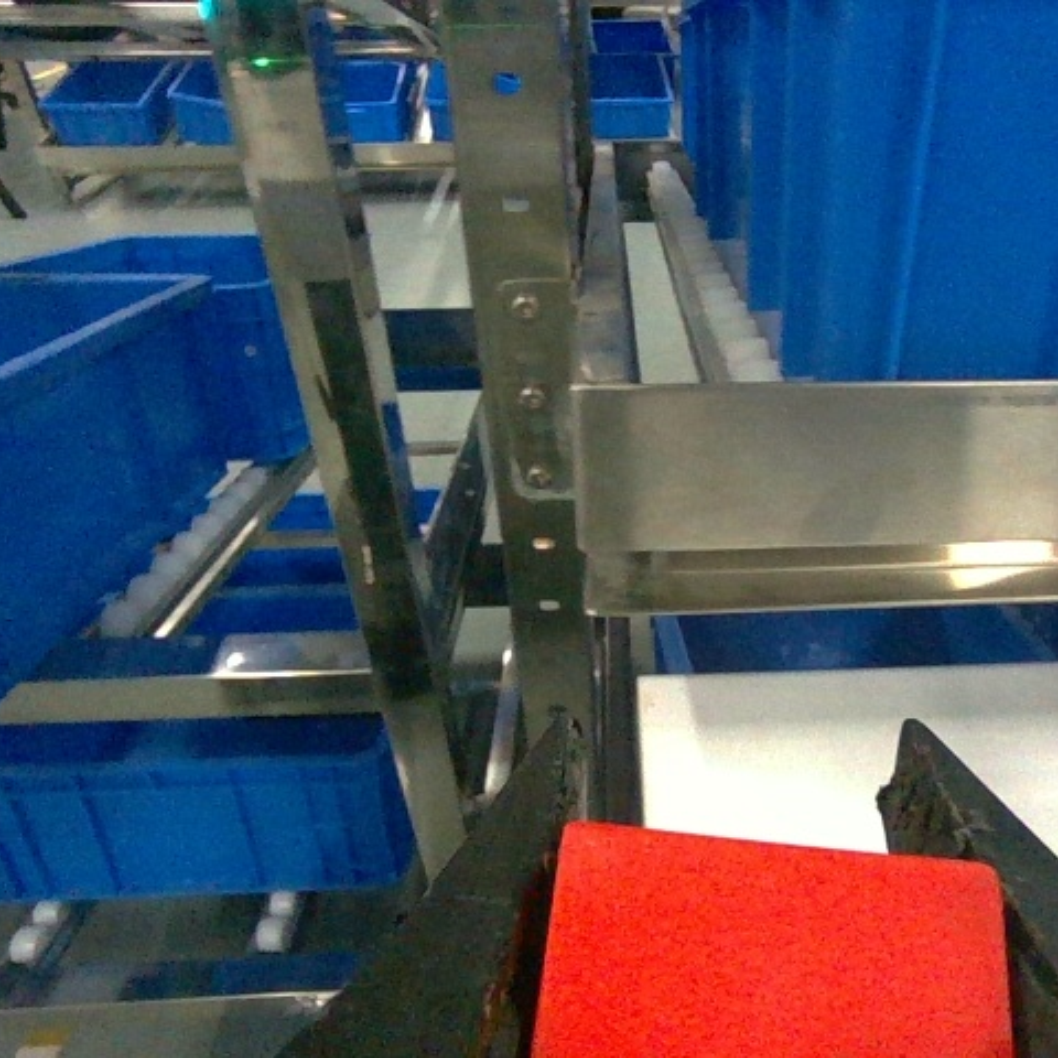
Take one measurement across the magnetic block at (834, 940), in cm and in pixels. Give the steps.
Actual size ≈ 3.9 cm
Endpoints: (547, 940), (1006, 940)
Size in pixels = 1006 - 547 = 459 px
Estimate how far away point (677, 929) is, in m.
0.066
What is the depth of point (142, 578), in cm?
63.0
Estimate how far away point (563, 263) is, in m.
0.417
